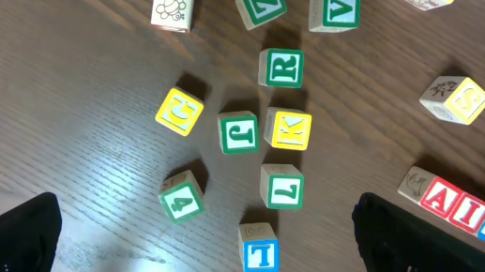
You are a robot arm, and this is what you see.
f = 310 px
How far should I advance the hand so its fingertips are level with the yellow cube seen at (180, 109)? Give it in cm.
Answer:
14.8 cm.
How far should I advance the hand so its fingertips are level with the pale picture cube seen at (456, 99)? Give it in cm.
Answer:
15.6 cm.
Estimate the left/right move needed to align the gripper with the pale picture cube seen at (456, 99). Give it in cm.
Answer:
20.9 cm right.
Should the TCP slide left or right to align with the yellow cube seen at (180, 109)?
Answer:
Left.
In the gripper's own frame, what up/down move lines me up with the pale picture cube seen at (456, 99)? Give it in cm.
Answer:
3.5 cm down.
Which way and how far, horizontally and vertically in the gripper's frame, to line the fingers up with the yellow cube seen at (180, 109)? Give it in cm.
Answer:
1.9 cm left and 4.0 cm down.
